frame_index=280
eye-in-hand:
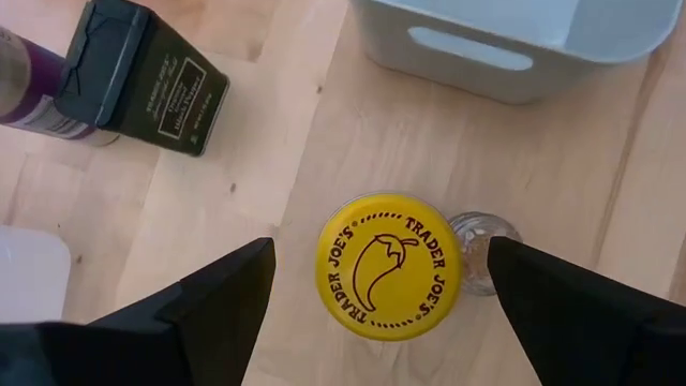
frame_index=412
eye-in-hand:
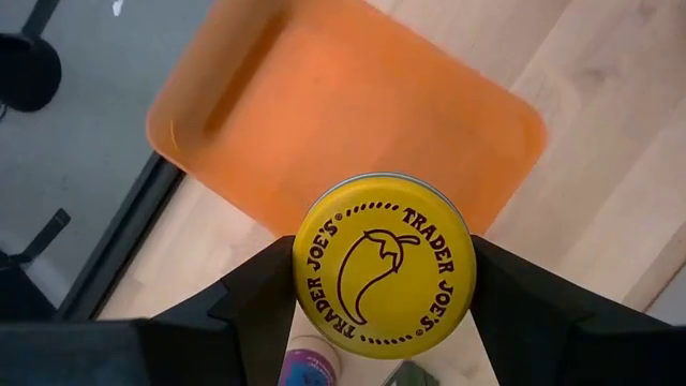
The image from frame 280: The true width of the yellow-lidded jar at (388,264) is 4.6 cm.
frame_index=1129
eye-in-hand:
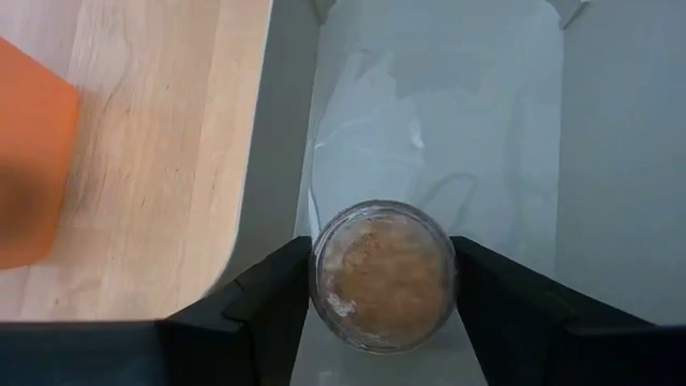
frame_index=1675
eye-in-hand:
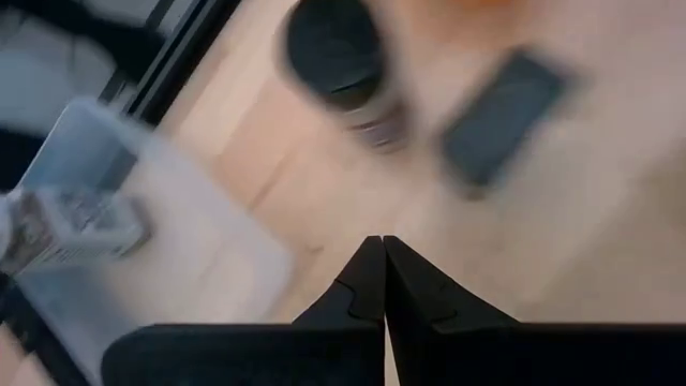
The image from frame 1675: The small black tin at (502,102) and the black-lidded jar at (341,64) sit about 6.5 cm from each other.
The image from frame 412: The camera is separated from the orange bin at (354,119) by 24.1 cm.
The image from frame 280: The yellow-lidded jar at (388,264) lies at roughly 10.9 cm from the camera.
